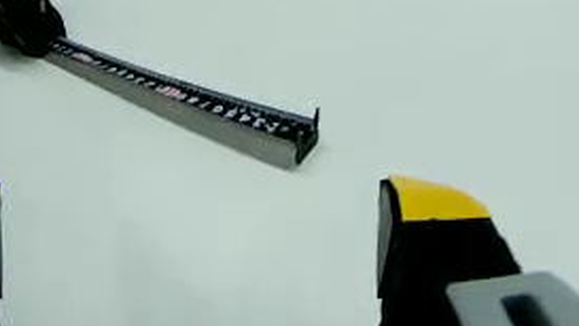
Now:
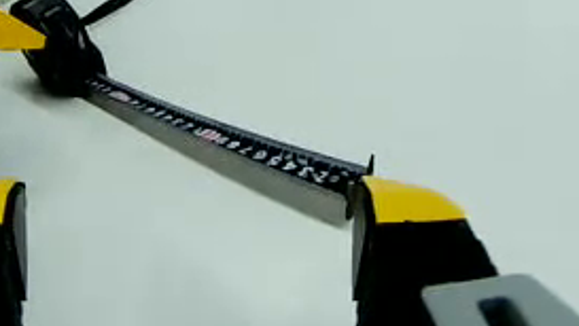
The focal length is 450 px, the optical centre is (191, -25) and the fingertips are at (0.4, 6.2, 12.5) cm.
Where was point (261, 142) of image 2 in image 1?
[218, 98]
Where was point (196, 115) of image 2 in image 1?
[156, 74]
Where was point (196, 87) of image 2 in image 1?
[152, 44]
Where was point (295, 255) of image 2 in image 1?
[253, 201]
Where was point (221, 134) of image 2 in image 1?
[181, 91]
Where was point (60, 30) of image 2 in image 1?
out of view
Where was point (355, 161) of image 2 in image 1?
[302, 114]
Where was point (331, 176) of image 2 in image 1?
[282, 126]
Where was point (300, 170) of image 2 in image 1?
[253, 121]
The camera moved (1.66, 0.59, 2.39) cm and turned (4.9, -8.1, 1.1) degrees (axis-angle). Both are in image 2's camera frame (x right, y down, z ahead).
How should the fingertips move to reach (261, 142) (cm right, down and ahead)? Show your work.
Same point in image 1: (218, 98)
Lens distortion: too large to triangulate
Estimated depth ≈ 23.1 cm
Right of the camera ≈ 3.8 cm
Down from the camera ≈ 9.1 cm
From the fingertips = (right, down, depth) - fingertips = (3.8, 9.1, 23.1) - (0.4, 6.2, 12.5) = (3.4, 2.9, 10.6) cm
Between the fingers? no
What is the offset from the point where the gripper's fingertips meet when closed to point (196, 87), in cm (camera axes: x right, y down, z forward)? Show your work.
Same point in image 1: (152, 44)
Lens distortion: small
Without the rotation = (152, 44) rotated by (-4.9, 8.1, -1.1) degrees = (217, 84)
Parallax in x = 217 - 196 = 21 px
Pixels from centre = 217 - 191 = 26 px
Depth = (focal length · move right - pixels from centre · move ahead) / parallax = (450 · 1.66 - 26 · 2.39) / 21 = (747 - 62.14) / 21 = 684.86 / 21 = 32.6 cm
Right of the camera ≈ 0.3 cm
Down from the camera ≈ 8.3 cm
From the fingertips = (right, down, depth) - fingertips = (0.3, 8.3, 32.6) - (0.4, 6.2, 12.5) = (-0.1, 2.1, 20.1) cm
Between the fingers? no
